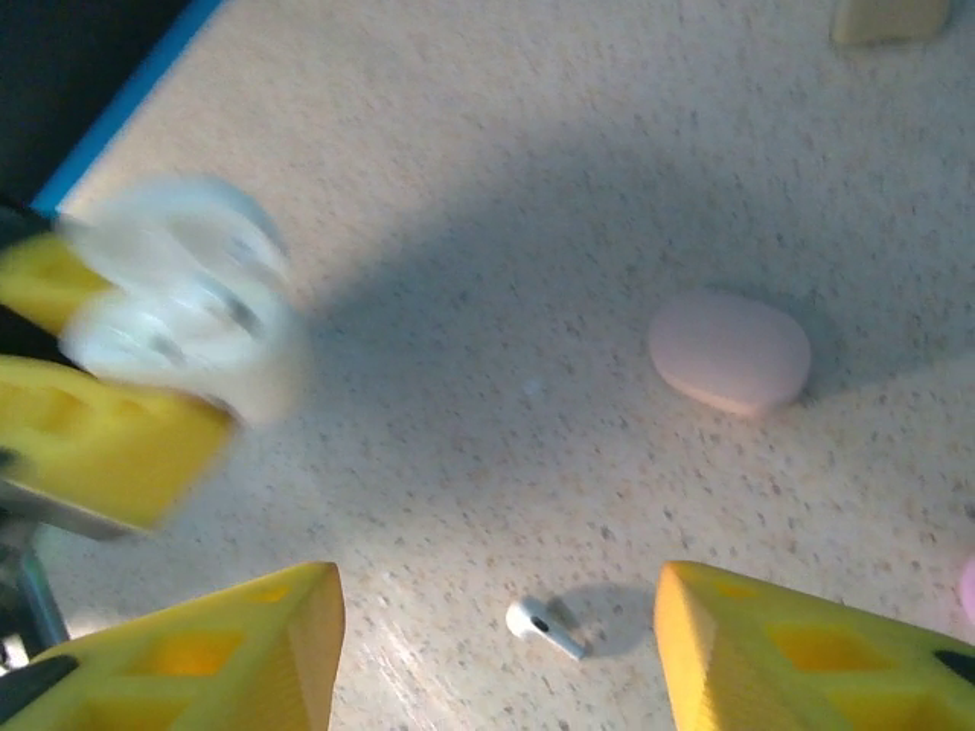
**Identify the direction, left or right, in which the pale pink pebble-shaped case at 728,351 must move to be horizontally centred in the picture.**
left

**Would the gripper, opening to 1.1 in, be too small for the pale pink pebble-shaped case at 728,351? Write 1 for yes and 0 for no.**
1

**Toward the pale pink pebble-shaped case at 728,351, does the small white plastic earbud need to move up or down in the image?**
up

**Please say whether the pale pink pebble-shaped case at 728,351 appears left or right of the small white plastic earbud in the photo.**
right

